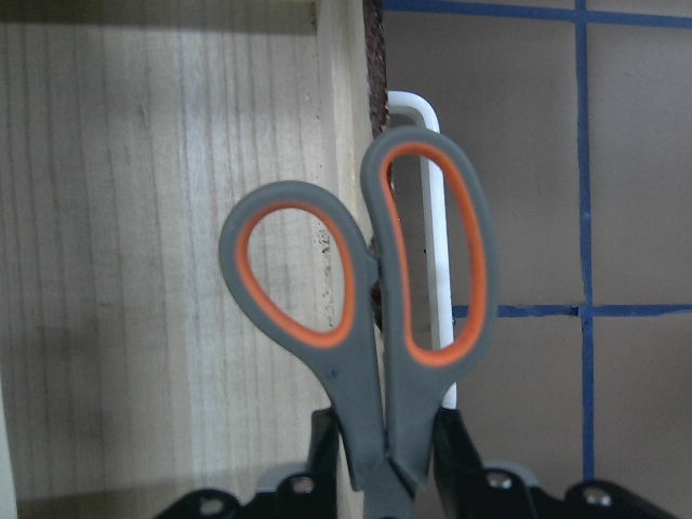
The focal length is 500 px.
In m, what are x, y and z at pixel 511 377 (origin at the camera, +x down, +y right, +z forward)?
(0.096, 0.134, 0.410)

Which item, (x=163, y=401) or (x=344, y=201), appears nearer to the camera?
(x=344, y=201)

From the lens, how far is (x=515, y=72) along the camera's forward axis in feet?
1.35

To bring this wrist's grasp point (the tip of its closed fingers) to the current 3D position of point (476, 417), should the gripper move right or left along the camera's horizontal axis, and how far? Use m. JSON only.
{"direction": "right", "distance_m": 0.092}

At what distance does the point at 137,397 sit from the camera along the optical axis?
0.25 m

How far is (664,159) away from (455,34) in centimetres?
20.7

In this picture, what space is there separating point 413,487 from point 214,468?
14.9 cm

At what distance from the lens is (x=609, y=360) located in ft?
1.38

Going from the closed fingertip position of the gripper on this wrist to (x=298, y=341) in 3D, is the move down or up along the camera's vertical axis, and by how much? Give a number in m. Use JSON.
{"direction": "up", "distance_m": 0.036}

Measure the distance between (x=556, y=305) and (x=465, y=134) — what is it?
0.16 m

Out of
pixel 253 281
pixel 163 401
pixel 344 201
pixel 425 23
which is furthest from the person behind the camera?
pixel 425 23

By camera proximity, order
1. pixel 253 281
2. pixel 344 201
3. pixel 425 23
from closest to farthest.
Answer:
pixel 253 281, pixel 344 201, pixel 425 23

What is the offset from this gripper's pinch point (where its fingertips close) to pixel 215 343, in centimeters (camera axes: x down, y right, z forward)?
(-1.5, -8.0, 9.9)

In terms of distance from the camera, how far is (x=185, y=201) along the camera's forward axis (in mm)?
258

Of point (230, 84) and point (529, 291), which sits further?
point (529, 291)

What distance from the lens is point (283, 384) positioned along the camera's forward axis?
0.868ft

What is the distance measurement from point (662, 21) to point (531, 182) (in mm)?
182

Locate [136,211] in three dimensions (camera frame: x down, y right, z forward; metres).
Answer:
(-0.025, -0.107, 0.254)

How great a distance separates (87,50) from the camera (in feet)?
0.82

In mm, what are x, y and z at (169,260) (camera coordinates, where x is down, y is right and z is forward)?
(-1, -91, 256)

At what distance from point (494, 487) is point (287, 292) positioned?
0.17m

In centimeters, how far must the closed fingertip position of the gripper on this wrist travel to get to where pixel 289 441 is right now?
11.8

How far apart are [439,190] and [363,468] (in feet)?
0.47

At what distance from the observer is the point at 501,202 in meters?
0.41

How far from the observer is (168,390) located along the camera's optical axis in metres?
0.26

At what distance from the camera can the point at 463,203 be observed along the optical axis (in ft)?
0.48

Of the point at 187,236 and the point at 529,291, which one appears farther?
the point at 529,291
